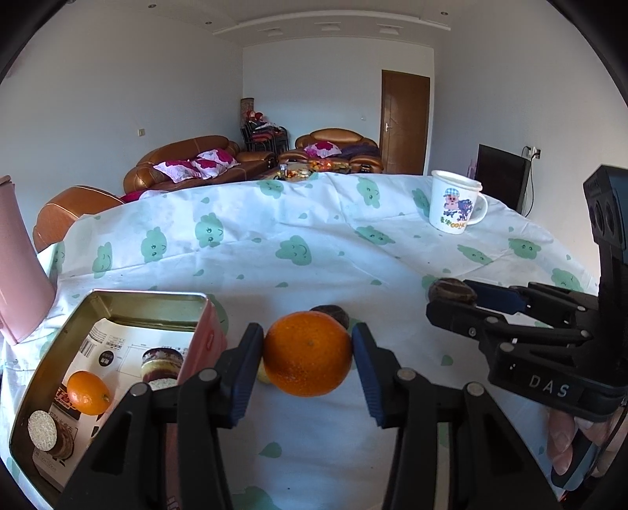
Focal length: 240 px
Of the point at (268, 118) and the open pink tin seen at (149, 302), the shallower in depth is the open pink tin seen at (149, 302).
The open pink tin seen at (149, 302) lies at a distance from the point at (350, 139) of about 4.02 m.
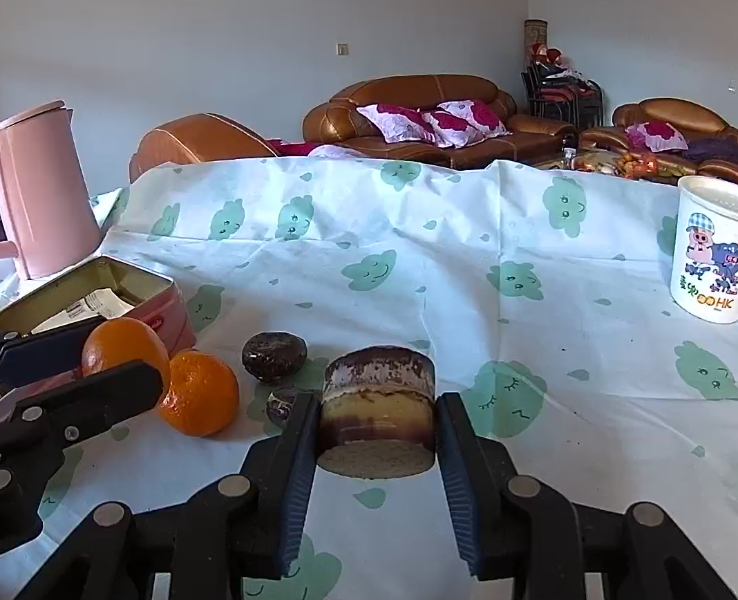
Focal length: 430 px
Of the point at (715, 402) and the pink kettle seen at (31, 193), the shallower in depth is the point at (715, 402).
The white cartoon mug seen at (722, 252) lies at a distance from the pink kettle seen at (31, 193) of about 0.71 m.
